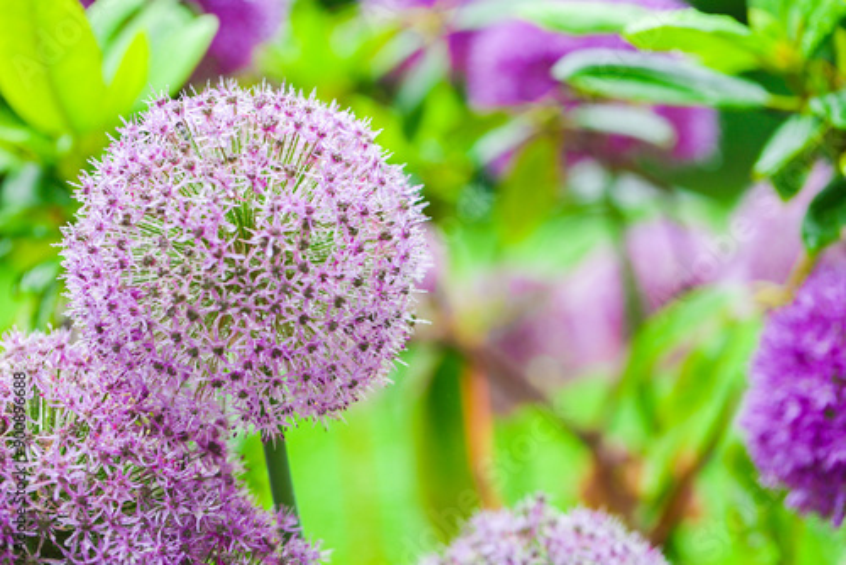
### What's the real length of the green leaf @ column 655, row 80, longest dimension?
close to 94mm

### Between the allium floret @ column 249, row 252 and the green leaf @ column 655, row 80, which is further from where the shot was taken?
Looks like the green leaf.

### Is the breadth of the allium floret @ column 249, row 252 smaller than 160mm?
yep

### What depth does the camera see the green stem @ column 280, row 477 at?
494mm.

